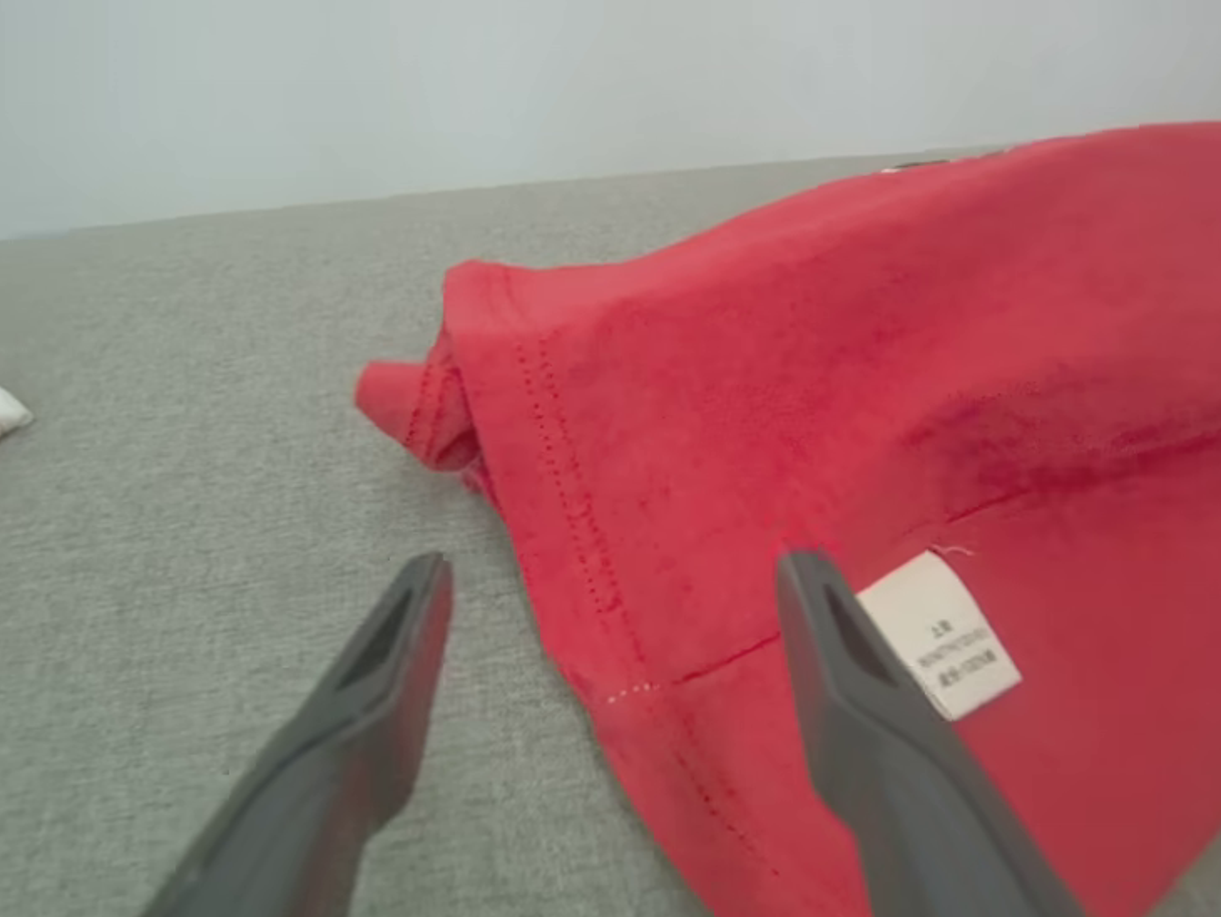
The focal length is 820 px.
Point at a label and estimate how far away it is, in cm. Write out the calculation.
Location: (939, 631)
Endpoints: (896, 569), (985, 703)
Apparent size = √((985 − 896)² + (703 − 569)²) = 161 px
Real size ≈ 3.2 cm
Distance from the camera = focal length × real size ÷ apparent size = 820 × 3.2 ÷ 161 = 16.3 cm
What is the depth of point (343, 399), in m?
0.234
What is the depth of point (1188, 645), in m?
0.171
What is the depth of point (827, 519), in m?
0.176
